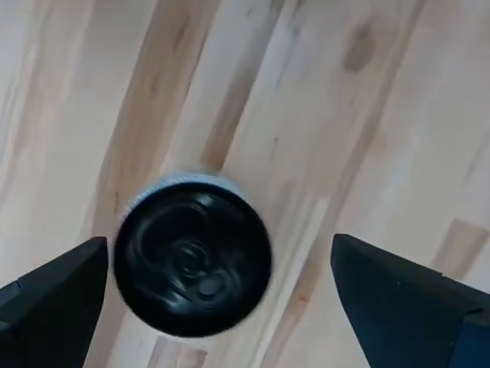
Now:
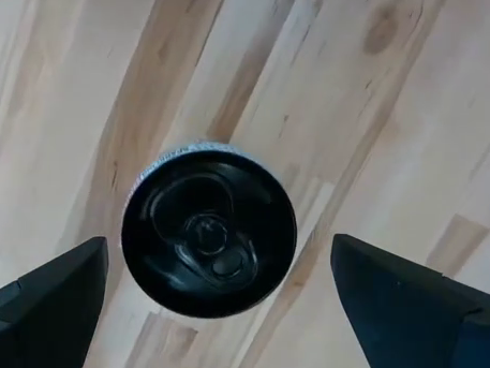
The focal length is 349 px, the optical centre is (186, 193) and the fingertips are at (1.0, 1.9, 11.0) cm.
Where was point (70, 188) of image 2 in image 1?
[74, 220]
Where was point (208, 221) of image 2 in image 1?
[189, 246]
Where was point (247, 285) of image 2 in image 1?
[230, 303]
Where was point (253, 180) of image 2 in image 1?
[230, 208]
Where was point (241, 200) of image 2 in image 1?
[218, 224]
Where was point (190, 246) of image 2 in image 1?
[175, 269]
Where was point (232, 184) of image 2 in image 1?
[210, 212]
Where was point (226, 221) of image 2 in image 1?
[207, 246]
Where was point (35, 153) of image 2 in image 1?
[40, 190]
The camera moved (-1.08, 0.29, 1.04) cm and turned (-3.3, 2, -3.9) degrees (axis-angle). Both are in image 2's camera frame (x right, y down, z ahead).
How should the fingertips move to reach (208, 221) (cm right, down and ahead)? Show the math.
Match in image 1: (189, 246)
Lens distortion: small
Without the rotation = (189, 246) rotated by (3.3, -2, 3.9) degrees = (174, 225)
Shift in x = 174 - 208 = -34 px
Pixels from centre = 174 - 186 = -12 px
Depth = (focal length * move right - pixels from centre * move ahead) / shift = (349 * (-1.08) - (-12) * 1.04) / (-34) = (-376.92 - (-12.48)) / (-34) = -364.44 / (-34) = 10.7 cm
Right of the camera = (x - centre x) * depth / focal length = (208 - 186) * 10.7 / 349 = 0.7 cm
Down from the camera = (y - centre y) * depth / focal length = (221 - 193) * 10.7 / 349 = 0.9 cm
Offset = (right, down, depth) - fingertips = (0.7, 0.9, 10.7) - (1.0, 1.9, 11.0) = (-0.3, -1.0, -0.3) cm
Between the fingers? maybe
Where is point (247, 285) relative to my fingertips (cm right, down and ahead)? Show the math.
Match in image 1: (230, 303)
Lens distortion: small
Without the rotation = (230, 303) rotated by (3.3, -2, 3.9) degrees = (210, 283)
Shift in x = 210 - 247 = -37 px
Pixels from centre = 210 - 186 = 24 px
Depth = (focal length * move right - pixels from centre * move ahead) / shift = (349 * (-1.08) - 24 * 1.04) / (-37) = (-376.92 - 24.96) / (-37) = -401.88 / (-37) = 10.9 cm
Right of the camera = (x - centre x) * depth / focal length = (247 - 186) * 10.9 / 349 = 1.9 cm
Down from the camera = (y - centre y) * depth / focal length = (285 - 193) * 10.9 / 349 = 2.9 cm
Offset = (right, down, depth) - fingertips = (1.9, 2.9, 10.9) - (1.0, 1.9, 11.0) = (0.9, 1.0, -0.1) cm
Between the fingers? yes
